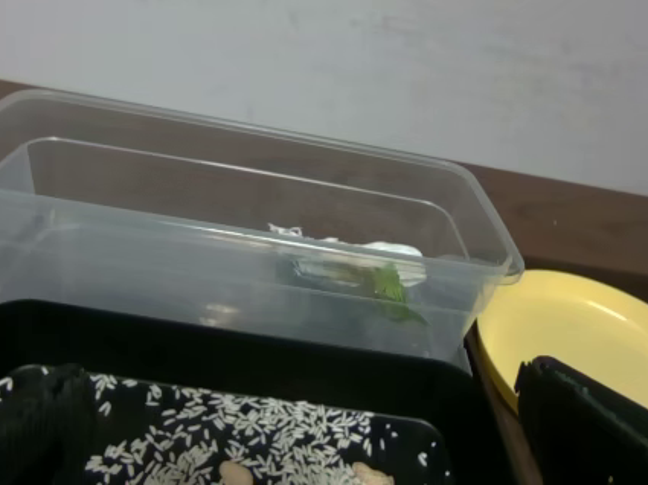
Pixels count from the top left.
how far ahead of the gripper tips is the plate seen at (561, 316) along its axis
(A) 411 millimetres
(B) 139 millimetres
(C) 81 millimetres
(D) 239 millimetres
D
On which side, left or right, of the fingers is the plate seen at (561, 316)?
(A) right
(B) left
A
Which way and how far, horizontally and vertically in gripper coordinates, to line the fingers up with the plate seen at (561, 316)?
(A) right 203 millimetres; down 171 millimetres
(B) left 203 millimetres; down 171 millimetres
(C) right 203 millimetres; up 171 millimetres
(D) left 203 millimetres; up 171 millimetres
A
